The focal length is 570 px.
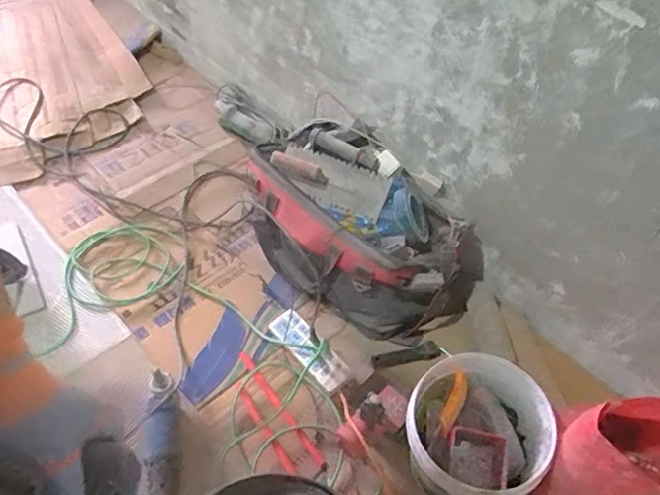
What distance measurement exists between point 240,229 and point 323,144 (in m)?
0.35

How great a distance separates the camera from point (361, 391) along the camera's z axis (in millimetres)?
1204

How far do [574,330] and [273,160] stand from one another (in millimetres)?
754

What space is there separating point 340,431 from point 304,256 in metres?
0.37

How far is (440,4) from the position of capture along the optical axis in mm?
1064

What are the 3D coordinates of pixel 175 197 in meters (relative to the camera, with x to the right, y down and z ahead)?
(-0.426, -0.138, 1.561)

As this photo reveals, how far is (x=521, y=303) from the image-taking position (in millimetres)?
1309

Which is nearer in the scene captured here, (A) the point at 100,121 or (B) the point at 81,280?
(B) the point at 81,280

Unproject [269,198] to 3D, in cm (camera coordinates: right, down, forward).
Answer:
(-13.6, -11.0, 127.0)

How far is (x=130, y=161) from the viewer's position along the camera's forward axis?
5.318 ft

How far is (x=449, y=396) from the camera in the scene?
105.1 cm

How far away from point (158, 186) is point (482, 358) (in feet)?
3.30

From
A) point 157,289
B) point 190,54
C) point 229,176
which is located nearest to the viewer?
point 157,289

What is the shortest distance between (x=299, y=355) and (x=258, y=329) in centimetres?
12.2

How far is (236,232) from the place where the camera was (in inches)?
58.24

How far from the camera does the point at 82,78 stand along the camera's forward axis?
5.714 feet

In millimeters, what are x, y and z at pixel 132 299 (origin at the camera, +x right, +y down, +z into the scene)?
(-476, 125, 1359)

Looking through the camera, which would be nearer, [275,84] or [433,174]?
[433,174]

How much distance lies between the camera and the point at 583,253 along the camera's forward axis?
112.3 cm

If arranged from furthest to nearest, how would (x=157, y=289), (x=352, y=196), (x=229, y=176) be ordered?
(x=229, y=176) → (x=157, y=289) → (x=352, y=196)

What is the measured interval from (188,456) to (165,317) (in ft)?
1.17

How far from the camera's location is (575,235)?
3.671 feet

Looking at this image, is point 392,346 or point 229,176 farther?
point 229,176
